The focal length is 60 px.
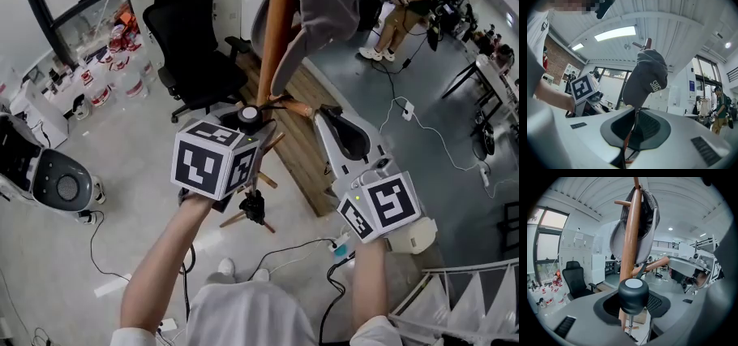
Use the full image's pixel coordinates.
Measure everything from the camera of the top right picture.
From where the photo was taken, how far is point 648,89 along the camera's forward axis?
0.177 metres

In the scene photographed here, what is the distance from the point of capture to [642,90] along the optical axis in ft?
0.577

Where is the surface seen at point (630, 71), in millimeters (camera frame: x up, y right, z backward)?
(685, -103, -2909)

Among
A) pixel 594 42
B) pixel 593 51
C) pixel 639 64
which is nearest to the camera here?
pixel 639 64

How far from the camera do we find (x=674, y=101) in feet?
4.846

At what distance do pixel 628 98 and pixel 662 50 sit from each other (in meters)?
1.947

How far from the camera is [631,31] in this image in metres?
0.859

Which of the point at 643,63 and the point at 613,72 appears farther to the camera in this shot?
the point at 613,72

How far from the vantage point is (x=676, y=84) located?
1.919 meters

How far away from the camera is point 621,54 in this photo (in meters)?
2.263

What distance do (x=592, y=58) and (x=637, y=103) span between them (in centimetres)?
450.4

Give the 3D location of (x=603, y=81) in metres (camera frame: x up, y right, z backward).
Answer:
(0.154, -1.780, -3.183)

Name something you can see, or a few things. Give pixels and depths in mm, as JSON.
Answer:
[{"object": "grey cap", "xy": [645, 78], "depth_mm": 168}]

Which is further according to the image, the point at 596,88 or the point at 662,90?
the point at 662,90

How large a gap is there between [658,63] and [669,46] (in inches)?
69.88

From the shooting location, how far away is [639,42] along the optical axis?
1.413 metres

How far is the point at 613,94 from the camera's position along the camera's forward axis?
282.0cm

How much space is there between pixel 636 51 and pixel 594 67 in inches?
132.47
